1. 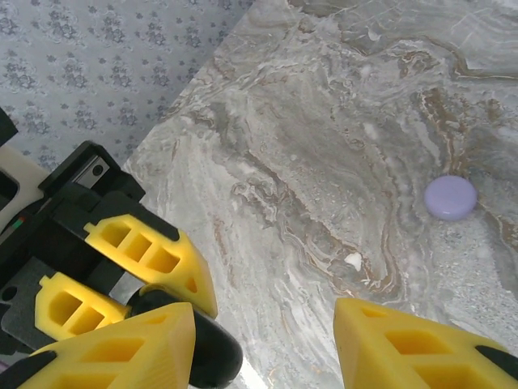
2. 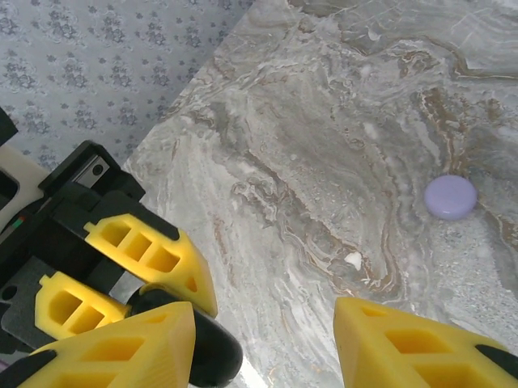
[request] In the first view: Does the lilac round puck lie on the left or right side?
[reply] Right.
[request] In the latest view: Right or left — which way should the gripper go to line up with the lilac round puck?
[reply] Right.
